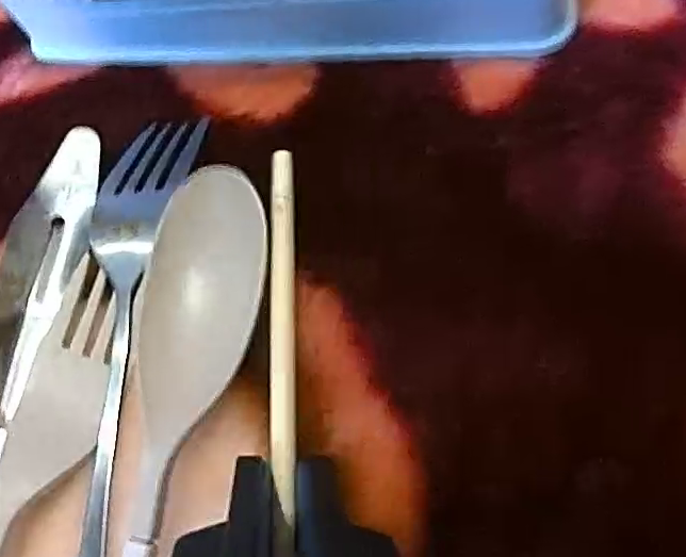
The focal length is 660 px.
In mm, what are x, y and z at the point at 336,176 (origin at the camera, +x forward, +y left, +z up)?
(155, 1, 24)

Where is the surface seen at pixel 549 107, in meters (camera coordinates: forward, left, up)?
(0.156, -0.053, 0.043)

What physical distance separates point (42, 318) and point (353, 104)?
3.79 inches

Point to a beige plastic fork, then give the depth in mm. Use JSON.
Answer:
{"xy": [52, 393], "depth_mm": 139}

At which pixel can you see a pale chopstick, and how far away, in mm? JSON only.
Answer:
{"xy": [281, 297], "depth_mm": 132}

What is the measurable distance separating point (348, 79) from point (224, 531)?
12.5cm

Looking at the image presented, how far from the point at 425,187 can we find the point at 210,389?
0.066 m

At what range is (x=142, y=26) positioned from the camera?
7.22 inches

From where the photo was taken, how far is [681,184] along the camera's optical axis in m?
0.137

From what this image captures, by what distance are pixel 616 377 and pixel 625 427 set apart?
10mm

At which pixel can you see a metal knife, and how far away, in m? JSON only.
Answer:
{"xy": [20, 318], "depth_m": 0.148}

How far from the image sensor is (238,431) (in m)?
0.129

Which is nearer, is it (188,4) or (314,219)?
(314,219)

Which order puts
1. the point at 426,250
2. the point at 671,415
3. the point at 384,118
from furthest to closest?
the point at 384,118 → the point at 426,250 → the point at 671,415

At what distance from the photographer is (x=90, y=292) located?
147mm

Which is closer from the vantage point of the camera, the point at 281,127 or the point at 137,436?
the point at 137,436

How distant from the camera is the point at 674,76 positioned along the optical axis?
15.4 cm

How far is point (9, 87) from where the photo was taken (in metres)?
0.208

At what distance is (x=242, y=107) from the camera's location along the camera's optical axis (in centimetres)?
17.4

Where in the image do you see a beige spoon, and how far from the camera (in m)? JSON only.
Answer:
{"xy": [201, 287], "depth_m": 0.136}

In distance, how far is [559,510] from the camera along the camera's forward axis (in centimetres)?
11.0
